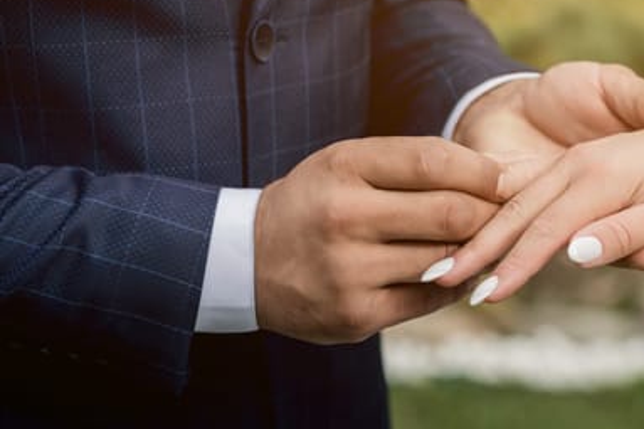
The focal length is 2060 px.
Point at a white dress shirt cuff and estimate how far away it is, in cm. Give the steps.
Location: (231, 266)
Edges: (224, 332), (237, 189)
Size in pixels = sqrt((237 - 224)^2 + (332 - 189)^2) = 144 px
Physical size: about 7.0 cm
Depth = focal length * physical size / size in pixels = 2060 * 7.0 / 144 = 100.1 cm
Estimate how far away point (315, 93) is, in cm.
112.7
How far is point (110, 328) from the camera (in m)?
1.007
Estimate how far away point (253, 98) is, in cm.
108.8
